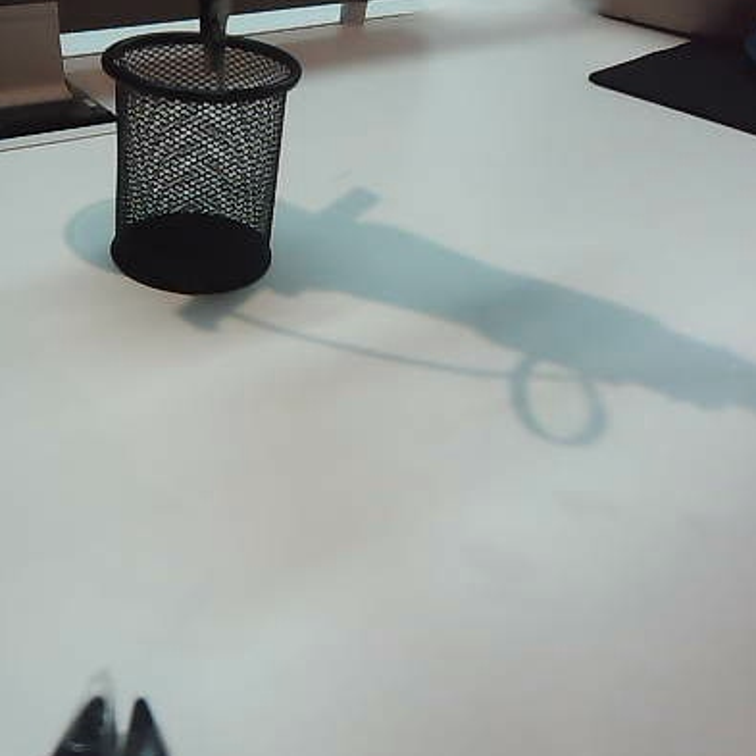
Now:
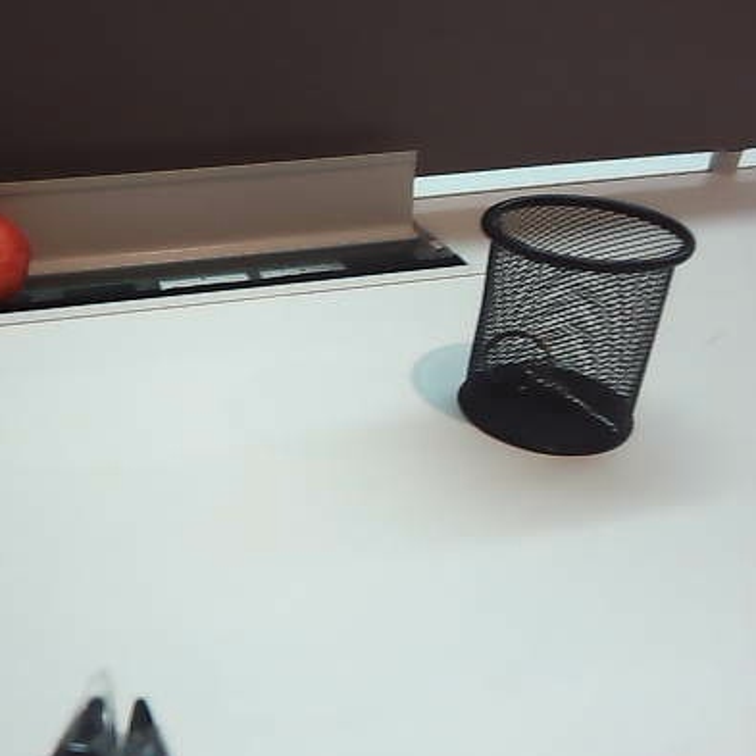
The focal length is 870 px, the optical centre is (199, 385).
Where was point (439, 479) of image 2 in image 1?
[94, 334]
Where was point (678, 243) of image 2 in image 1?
[287, 72]
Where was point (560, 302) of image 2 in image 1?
[191, 143]
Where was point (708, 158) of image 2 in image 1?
[339, 10]
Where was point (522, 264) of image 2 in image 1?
[149, 105]
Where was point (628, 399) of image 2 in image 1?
[262, 232]
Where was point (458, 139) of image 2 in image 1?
out of view
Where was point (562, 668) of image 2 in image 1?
[212, 490]
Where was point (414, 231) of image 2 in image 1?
[67, 91]
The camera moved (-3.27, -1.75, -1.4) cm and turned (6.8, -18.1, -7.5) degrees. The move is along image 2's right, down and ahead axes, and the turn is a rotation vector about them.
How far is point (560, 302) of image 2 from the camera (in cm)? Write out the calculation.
Match in image 1: (191, 143)
Lens distortion: small
Corrected for the turn = (191, 143) rotated by (-6.8, 18.1, 7.5) degrees = (497, 261)
Shift in x = 497 - 560 = -63 px
Pixels from centre = 497 - 199 = 298 px
Depth = (focal length * move right - pixels from centre * move ahead) / shift = (870 * (-3.27) - 298 * (-1.4)) / (-63) = (-2844.9 - (-417.2)) / (-63) = -2427.7 / (-63) = 38.5 cm
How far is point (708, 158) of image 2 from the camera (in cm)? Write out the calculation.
Match in image 1: (339, 10)
Lens distortion: small
Corrected for the turn = (339, 10) rotated by (-6.8, 18.1, 7.5) degrees = (680, 133)
Shift in x = 680 - 708 = -28 px
Pixels from centre = 680 - 199 = 481 px
Depth = (focal length * move right - pixels from centre * move ahead) / shift = (870 * (-3.27) - 481 * (-1.4)) / (-28) = (-2844.9 - (-673.4)) / (-28) = -2171.5 / (-28) = 77.6 cm
